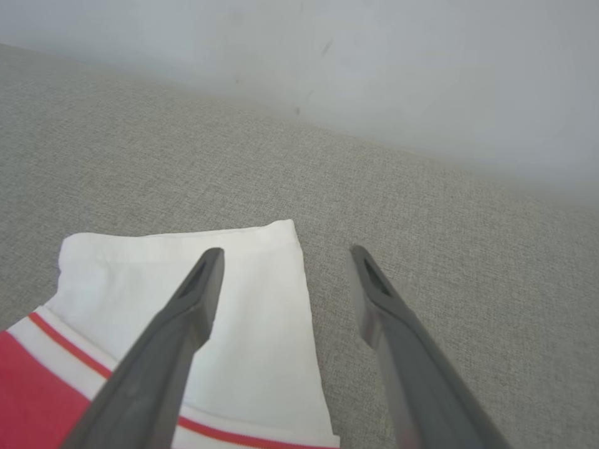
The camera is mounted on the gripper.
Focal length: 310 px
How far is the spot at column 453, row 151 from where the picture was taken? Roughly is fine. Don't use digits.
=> Forty centimetres.
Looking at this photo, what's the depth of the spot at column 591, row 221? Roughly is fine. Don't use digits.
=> Twenty-one centimetres.
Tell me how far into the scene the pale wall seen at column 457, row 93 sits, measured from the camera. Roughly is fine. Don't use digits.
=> Thirty-five centimetres.
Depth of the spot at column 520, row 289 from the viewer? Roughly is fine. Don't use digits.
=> Seventeen centimetres.
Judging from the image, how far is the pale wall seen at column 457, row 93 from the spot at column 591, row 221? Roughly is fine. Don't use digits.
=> Twenty centimetres.
